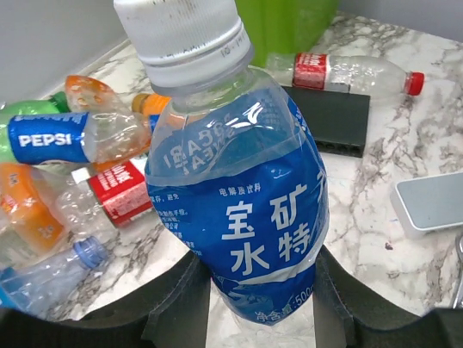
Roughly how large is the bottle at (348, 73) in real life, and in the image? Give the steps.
True size ≈ 23.3 cm
Edge pixels: (267, 61), (422, 85)
Size in pixels = √((422 − 267)² + (85 − 61)²) = 157 px
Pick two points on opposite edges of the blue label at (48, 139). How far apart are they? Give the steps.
True size ≈ 5.3 cm
Edge pixels: (47, 114), (49, 160)
Size in pixels = √((49 − 47)² + (160 − 114)²) = 46 px
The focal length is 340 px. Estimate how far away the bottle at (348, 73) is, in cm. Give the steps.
Distance from the camera = focal length × true size ÷ size in pixels = 340 × 23.3 ÷ 157 = 50.5 cm
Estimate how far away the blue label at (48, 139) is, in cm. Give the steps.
Distance from the camera = focal length × true size ÷ size in pixels = 340 × 5.3 ÷ 46 = 39.2 cm
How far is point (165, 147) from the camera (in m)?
0.102
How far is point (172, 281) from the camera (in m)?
0.100
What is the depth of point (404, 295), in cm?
34.3
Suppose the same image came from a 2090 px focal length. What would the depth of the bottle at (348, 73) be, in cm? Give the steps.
Distance from the camera = focal length × true size ÷ size in pixels = 2090 × 23.3 ÷ 157 = 310.2 cm
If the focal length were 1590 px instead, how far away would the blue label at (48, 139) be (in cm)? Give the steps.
Distance from the camera = focal length × true size ÷ size in pixels = 1590 × 5.3 ÷ 46 = 183.2 cm
